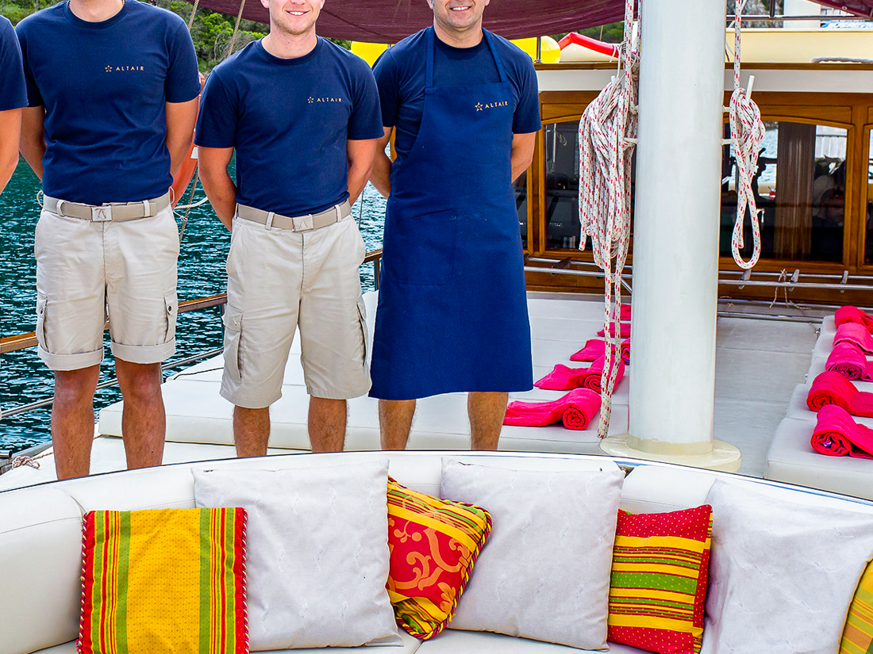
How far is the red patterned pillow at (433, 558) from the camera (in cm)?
233.4
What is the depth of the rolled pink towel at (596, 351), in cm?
490.6
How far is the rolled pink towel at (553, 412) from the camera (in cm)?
381.2
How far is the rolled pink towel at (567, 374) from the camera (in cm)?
438.7
